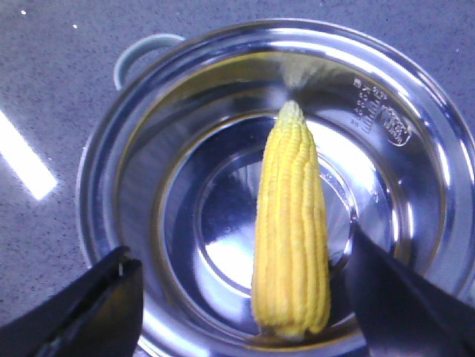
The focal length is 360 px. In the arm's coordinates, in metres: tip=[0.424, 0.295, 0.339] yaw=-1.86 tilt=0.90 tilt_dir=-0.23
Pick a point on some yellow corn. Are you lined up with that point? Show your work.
Yellow corn: pixel (291, 238)
Where the gripper would land if lowered vertically: (261, 322)
Error right in the image ≈ 0.022 m
Error up in the image ≈ 0.048 m
Image right, in the arm's axes = (cos(yaw), sin(yaw)) = (cos(-1.86), sin(-1.86)) = (-0.285, -0.958)
Image up, in the arm's axes = (-sin(yaw), cos(yaw)) = (0.958, -0.285)
Move = error right × image right + error up × image up = 0.022 × (-0.285, -0.958) + 0.048 × (0.958, -0.285) = (0.040, -0.035) m
Goal = tip + move = (0.424, 0.295) + (0.040, -0.035) = (0.464, 0.260) m
Distance to move = √(0.040² + (-0.035)²) = 0.053 m
Lined up (within 0.02 m)? 0.053 ≥ 0.02, so no
